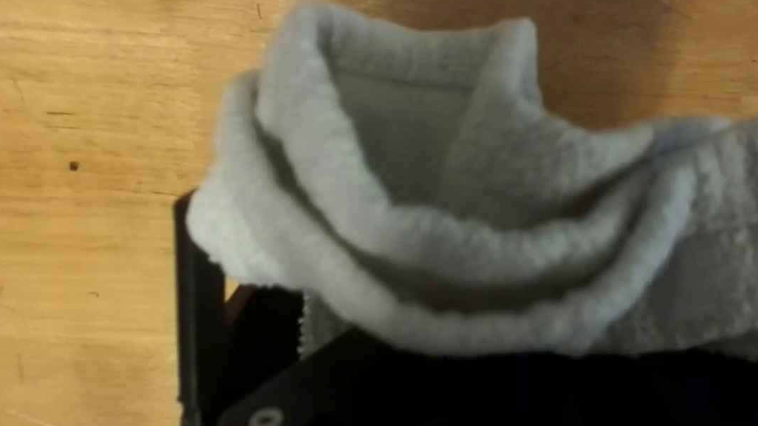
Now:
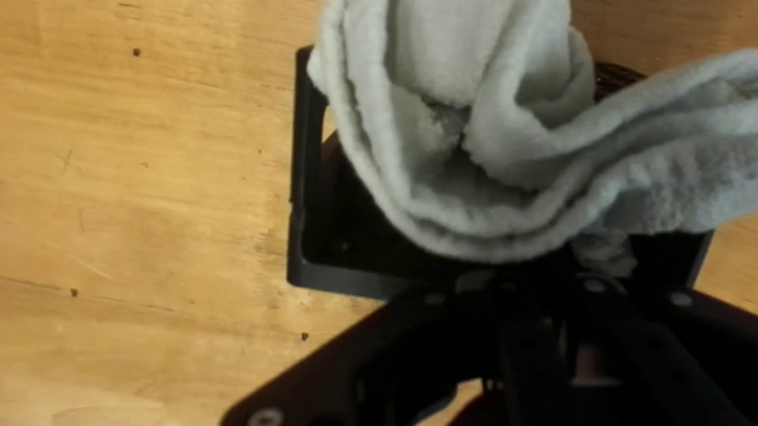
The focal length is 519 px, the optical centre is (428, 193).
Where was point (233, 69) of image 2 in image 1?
[194, 173]
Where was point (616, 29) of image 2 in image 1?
[626, 86]
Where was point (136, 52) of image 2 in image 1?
[73, 165]
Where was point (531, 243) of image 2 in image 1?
moved
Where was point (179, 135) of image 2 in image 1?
[134, 255]
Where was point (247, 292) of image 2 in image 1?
hidden
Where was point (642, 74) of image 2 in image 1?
hidden
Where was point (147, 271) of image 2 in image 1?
[108, 415]
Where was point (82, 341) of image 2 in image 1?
out of view
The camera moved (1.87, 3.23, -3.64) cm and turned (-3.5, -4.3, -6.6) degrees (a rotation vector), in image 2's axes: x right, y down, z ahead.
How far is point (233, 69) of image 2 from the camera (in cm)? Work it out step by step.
In image 1: (194, 173)
Lens distortion: small
Without the rotation = (194, 173) rotated by (3.5, 4.3, 6.6) degrees = (244, 118)
Disparity in y = 118 - 69 = 49 px
Pixels from centre = 118 - 193 = -75 px
Depth = (focal length × move down - pixels from centre × move ahead) / disparity = (519 × 3.23 - (-75) × (-3.64)) / 49 = (1676.37 - 273) / 49 = 1403.37 / 49 = 28.6 cm
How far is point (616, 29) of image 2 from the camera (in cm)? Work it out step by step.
In image 1: (626, 86)
Lens distortion: small
Without the rotation = (626, 86) rotated by (3.5, 4.3, 6.6) degrees = (689, 75)
Disparity in x = 689 - 616 = 73 px
Pixels from centre = 689 - 428 = 261 px
Depth = (focal length × move right - pixels from centre × move ahead) / disparity = (519 × 1.87 - 261 × (-3.64)) / 73 = (970.53 - (-950.04)) / 73 = 1920.57 / 73 = 26.3 cm
